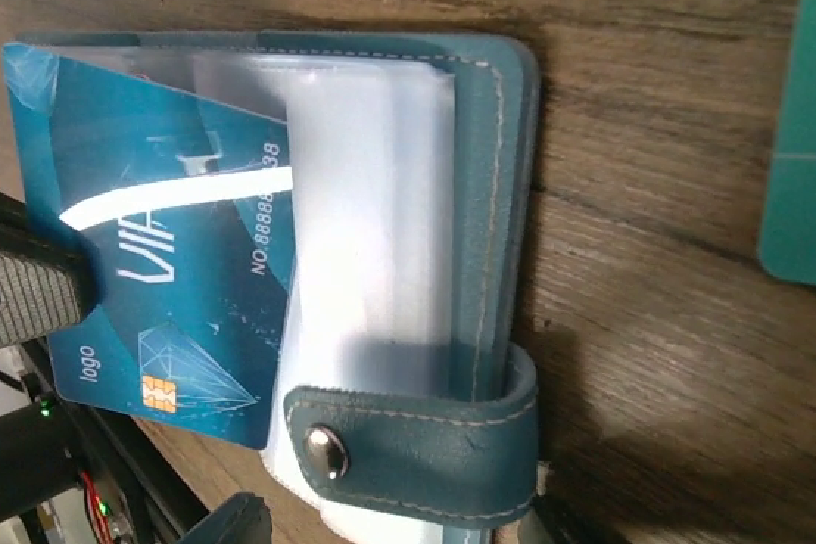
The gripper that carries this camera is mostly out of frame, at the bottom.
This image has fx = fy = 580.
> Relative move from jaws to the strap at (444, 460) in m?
0.01m to the right; 0.02m up; 0.01m back
